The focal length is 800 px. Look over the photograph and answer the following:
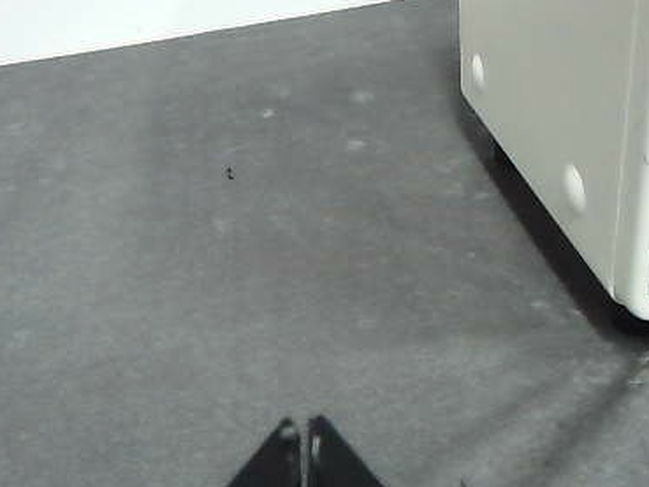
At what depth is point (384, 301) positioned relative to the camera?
34.5 centimetres

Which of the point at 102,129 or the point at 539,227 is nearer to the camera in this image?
the point at 539,227

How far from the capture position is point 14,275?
1.314 feet

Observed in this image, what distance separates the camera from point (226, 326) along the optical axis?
344mm

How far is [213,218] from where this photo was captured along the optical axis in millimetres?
423

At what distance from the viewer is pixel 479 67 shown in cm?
40.7

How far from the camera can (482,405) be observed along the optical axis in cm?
28.6

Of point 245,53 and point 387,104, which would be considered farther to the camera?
point 245,53

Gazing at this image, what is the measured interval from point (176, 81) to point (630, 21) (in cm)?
42.7

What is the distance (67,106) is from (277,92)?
0.160 meters

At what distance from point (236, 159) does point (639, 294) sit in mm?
271

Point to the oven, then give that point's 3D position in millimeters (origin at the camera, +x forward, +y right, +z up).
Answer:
(644,90), at (236, 93, 44)

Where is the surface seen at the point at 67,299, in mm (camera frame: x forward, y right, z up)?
(376, -122, -27)

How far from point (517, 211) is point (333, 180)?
10.5cm

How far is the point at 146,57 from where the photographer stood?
2.179ft

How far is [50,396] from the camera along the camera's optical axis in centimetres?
31.8

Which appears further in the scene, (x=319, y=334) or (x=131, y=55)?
(x=131, y=55)

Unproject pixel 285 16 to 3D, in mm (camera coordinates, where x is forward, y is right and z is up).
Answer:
(698, -34, 198)
